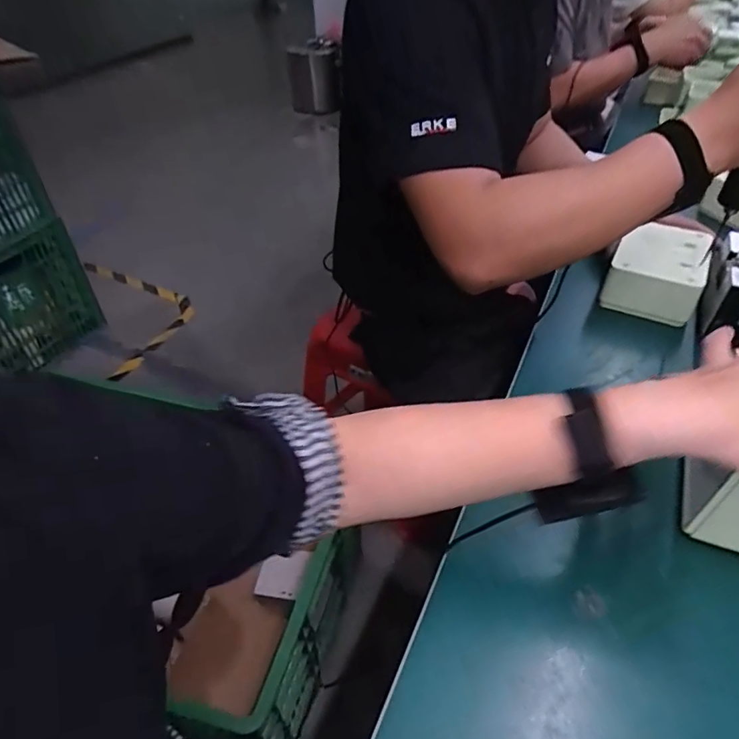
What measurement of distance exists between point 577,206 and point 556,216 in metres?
0.020

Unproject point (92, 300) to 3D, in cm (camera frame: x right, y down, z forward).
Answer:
(-96.6, -23.9, 178.9)

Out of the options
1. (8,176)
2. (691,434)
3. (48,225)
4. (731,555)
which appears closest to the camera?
(691,434)

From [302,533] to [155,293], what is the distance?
192.2 cm

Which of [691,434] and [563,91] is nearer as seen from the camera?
[691,434]

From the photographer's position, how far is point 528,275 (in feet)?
1.634

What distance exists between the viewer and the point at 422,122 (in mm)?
491

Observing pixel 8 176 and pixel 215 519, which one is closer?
pixel 215 519

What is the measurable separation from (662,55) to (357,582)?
131.2 cm

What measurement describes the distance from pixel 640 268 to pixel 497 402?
15.80 inches

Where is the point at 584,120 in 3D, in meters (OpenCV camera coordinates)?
(0.538, -0.621, 1.286)

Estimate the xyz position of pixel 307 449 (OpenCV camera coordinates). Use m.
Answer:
(-0.036, 0.047, 0.297)

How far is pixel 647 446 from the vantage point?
0.965ft

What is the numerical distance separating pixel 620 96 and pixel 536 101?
0.705 metres

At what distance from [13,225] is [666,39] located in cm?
171.8

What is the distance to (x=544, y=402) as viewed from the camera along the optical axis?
1.061ft

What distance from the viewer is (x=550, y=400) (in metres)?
0.324

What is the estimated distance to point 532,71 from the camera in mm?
679

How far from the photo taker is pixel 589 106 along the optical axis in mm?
1247

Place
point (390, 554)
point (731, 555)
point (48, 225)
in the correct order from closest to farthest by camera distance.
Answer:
point (731, 555) → point (390, 554) → point (48, 225)

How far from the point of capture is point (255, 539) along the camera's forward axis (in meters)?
0.268

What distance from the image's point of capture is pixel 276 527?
276mm

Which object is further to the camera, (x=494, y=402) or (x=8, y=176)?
(x=8, y=176)
